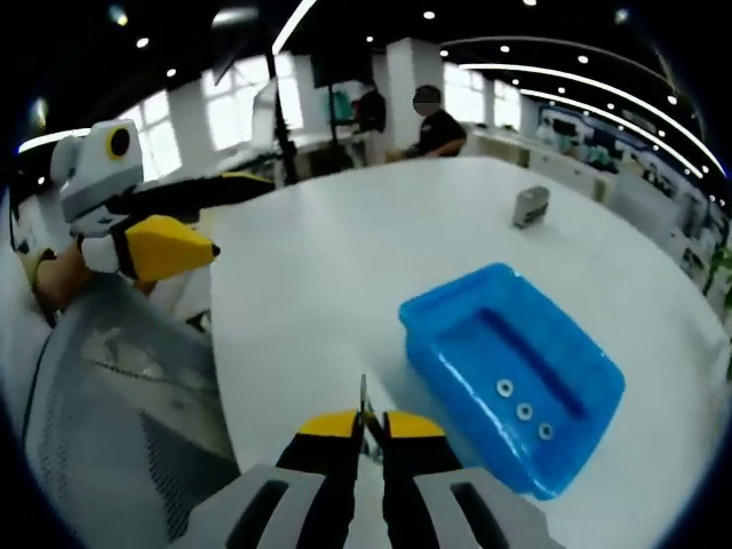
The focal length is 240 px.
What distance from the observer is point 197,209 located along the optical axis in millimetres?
154

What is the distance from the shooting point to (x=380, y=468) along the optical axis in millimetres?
135

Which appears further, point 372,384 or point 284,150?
point 284,150

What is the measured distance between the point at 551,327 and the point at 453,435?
0.121 metres

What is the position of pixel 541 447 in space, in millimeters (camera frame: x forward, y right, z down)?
(121, 132, 118)

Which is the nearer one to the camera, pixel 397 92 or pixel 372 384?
pixel 372 384

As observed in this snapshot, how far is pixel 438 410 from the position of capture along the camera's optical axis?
0.542ft

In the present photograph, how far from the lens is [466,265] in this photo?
0.296 meters

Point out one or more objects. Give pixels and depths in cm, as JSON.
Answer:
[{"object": "white table", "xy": [333, 264], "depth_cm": 31.5}, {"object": "blue container", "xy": [515, 379], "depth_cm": 17.1}]

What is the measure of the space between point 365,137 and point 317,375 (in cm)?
224.6

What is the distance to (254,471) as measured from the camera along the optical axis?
0.049 metres

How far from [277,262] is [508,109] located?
6.904 m

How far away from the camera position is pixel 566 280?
26.2 centimetres

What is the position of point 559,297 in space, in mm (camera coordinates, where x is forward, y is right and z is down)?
(239, 243, 6)

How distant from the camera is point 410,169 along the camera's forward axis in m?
0.682

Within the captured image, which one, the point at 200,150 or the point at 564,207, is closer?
the point at 564,207

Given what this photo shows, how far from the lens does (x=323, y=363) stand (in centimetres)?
20.5

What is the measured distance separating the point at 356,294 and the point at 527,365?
192 millimetres
